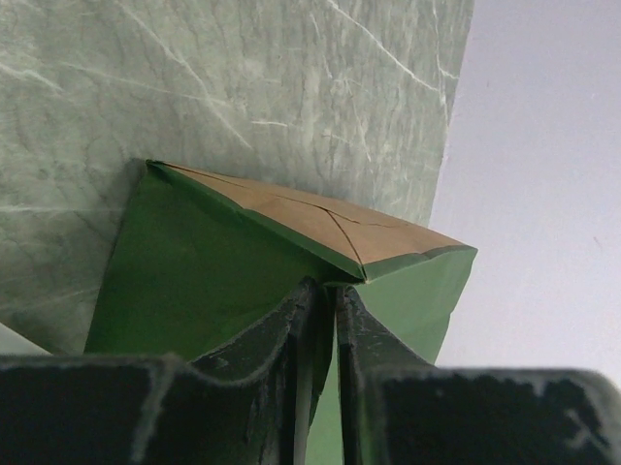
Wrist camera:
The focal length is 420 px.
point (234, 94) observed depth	209 mm
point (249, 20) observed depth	200 mm
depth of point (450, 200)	563 mm
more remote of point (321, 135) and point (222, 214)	Point (321, 135)
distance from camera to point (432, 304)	227 mm
